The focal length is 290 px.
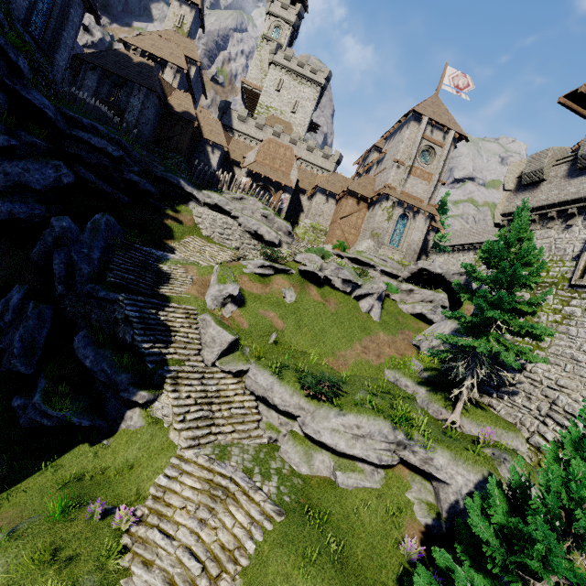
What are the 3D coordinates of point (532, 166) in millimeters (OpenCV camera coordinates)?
(14007, -7419, 17141)

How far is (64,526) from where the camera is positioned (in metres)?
8.00

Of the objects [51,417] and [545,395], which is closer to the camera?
[51,417]

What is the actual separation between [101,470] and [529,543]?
12050mm

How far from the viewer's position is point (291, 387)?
12875mm

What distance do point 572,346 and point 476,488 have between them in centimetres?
835

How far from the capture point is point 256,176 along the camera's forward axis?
114 feet

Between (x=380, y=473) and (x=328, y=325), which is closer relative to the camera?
(x=380, y=473)

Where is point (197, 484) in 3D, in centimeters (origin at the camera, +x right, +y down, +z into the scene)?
(-312, 626, 956)

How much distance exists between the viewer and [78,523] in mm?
8180

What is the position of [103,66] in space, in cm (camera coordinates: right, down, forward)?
(-1647, -1965, 2541)

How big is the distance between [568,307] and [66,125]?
29.2 meters

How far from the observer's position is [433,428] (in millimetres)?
11742

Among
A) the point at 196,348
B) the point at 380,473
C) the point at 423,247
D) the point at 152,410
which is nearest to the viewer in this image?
the point at 380,473

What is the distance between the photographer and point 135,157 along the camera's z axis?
21859 millimetres

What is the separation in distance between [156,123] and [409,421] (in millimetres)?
33385

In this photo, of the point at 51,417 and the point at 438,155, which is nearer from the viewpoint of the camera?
the point at 51,417

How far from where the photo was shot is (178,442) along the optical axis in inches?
429

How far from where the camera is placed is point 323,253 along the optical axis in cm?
2330

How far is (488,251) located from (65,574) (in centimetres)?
1825

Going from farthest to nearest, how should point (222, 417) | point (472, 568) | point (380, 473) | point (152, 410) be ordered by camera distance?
point (222, 417) > point (152, 410) > point (380, 473) > point (472, 568)

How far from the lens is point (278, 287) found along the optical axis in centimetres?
2072

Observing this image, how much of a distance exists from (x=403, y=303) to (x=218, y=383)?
19.1 m
